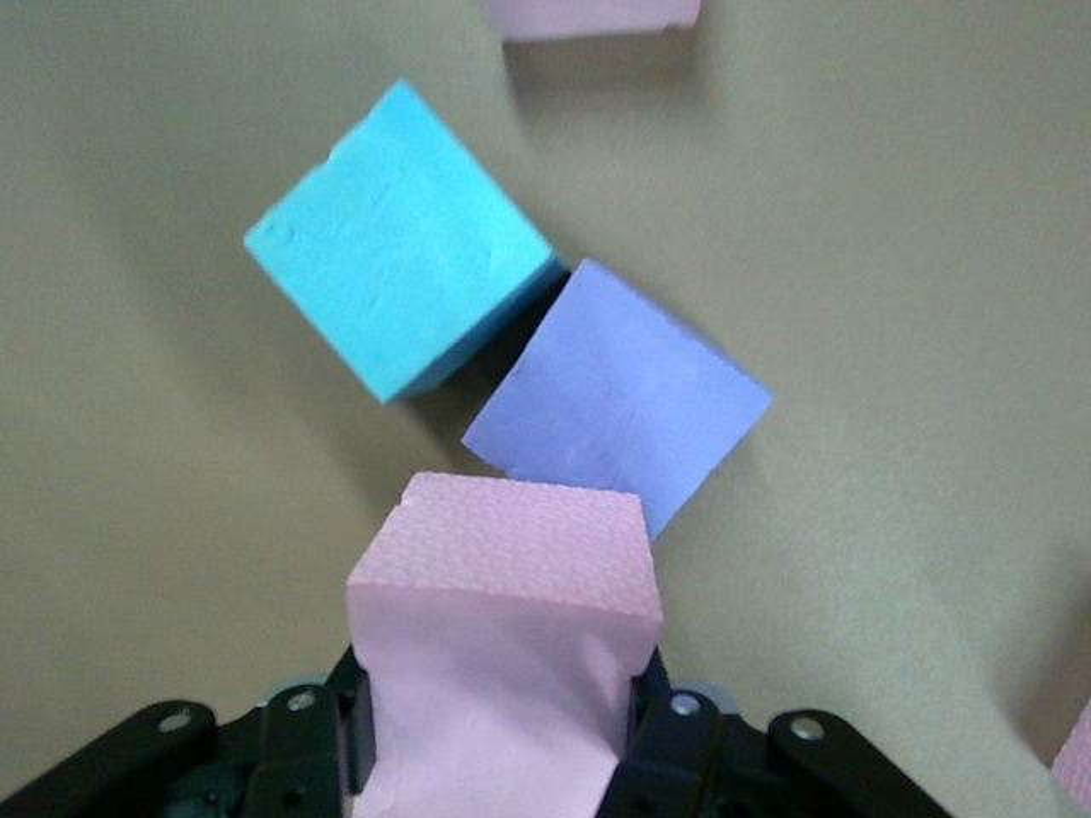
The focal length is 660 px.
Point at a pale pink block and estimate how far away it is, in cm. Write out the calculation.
Location: (505, 614)
Opposite edges: (353, 645), (653, 645)
Size in the image = 653 − 353 = 300 px
Real size ≈ 5.7 cm
Depth = focal length × real size ÷ size in the image = 660 × 5.7 ÷ 300 = 12.5 cm
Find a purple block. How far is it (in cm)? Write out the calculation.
Location: (619, 399)
Opposite edges: (525, 350), (705, 476)
Size in the image = √((705 − 525)² + (476 − 350)²) = 220 px
Real size ≈ 5.8 cm
Depth = focal length × real size ÷ size in the image = 660 × 5.8 ÷ 220 = 17.4 cm
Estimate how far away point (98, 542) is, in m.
0.262
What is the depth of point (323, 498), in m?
0.249
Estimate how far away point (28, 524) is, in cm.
26.4
